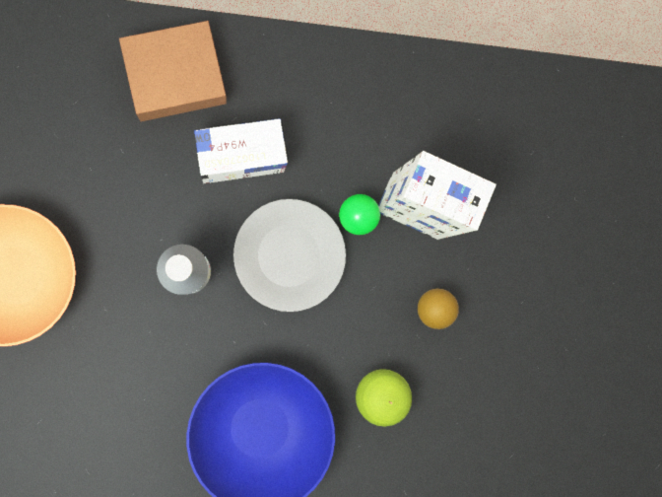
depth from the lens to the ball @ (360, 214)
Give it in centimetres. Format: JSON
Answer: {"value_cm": 91.9}
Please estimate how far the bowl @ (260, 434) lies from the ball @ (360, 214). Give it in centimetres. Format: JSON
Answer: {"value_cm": 33.5}
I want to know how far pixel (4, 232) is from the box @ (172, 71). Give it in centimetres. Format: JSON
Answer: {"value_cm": 31.6}
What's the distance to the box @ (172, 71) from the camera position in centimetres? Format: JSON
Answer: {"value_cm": 90.7}
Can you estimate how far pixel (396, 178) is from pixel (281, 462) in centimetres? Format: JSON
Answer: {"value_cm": 42.3}
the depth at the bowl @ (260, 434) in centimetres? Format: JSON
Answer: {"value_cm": 93.5}
